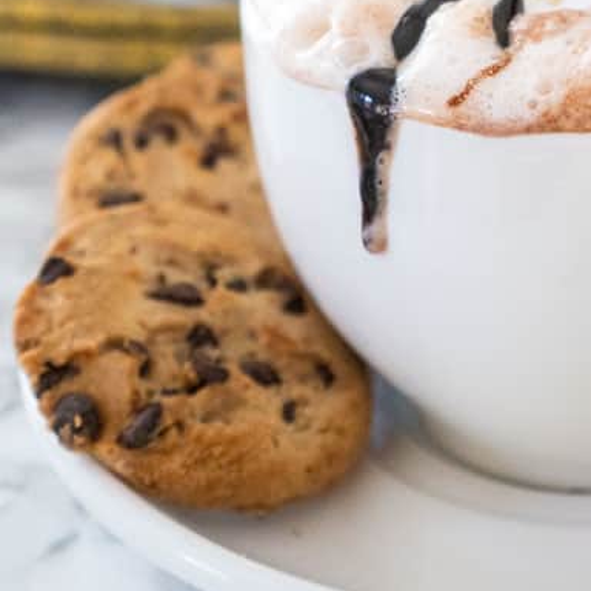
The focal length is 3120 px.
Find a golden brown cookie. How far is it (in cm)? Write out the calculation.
Position in the image: (190, 360)
Edge pixels: (39, 270), (353, 460)
Span in pixels = sqrt((353 - 39)**2 + (460 - 270)**2) = 367 px
Physical span ~ 5.6 cm
Depth = focal length * physical span / span in pixels = 3120 * 5.6 / 367 = 47.6 cm
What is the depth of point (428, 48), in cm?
45.6
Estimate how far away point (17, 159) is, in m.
0.610
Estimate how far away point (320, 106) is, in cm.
46.2
